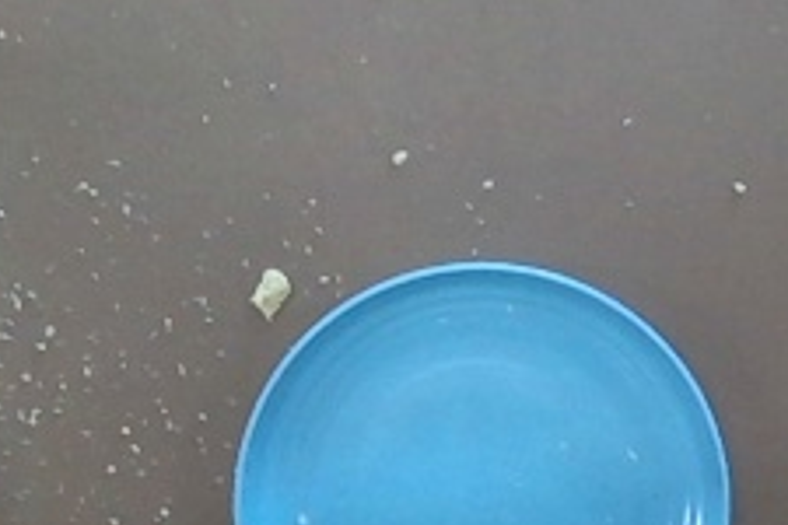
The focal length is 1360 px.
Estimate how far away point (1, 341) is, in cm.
55.6
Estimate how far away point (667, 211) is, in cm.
54.8
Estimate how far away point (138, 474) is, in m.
0.565
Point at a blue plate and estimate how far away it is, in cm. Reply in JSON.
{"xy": [478, 477], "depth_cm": 55.8}
